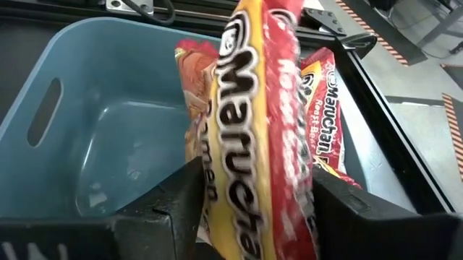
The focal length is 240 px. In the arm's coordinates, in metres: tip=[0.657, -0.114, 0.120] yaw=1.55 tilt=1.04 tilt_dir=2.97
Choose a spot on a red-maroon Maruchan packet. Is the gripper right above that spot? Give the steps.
Red-maroon Maruchan packet: pixel (264, 87)
Where the gripper would land: (255, 169)
Offset right in the image: about -0.014 m (measured in the arm's xy plane; from this camera angle, the point appears right of the landing spot)
Offset up in the image: about 0.001 m
Image right, in the arm's axes = (cos(yaw), sin(yaw)) = (cos(1.55), sin(1.55)) = (0.021, 1.000)
Image up, in the arm's axes = (-sin(yaw), cos(yaw)) = (-1.000, 0.021)
Move = offset right * image right + offset up * image up = -0.014 * (0.021, 1.000) + 0.001 * (-1.000, 0.021) = (-0.001, -0.014) m
Goal = tip + move = (0.657, -0.114) + (-0.001, -0.014) = (0.656, -0.128) m
Distance to move = sqrt((-0.001)^2 + (-0.014)^2) = 0.014 m
Lined up (within 0.02 m)? 0.014 < 0.02, so yes
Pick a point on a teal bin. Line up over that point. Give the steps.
Teal bin: pixel (87, 123)
Where the gripper would land: (255, 169)
Offset right in the image: about -0.104 m
Offset up in the image: about 0.059 m
Image right, in the arm's axes = (cos(yaw), sin(yaw)) = (cos(1.55), sin(1.55)) = (0.021, 1.000)
Image up, in the arm's axes = (-sin(yaw), cos(yaw)) = (-1.000, 0.021)
Move = offset right * image right + offset up * image up = -0.104 * (0.021, 1.000) + 0.059 * (-1.000, 0.021) = (-0.061, -0.103) m
Goal = tip + move = (0.657, -0.114) + (-0.061, -0.103) = (0.596, -0.217) m
Distance to move = sqrt((-0.061)^2 + (-0.103)^2) = 0.120 m
Lined up already (within 0.02 m)? 0.120 >= 0.02, so no
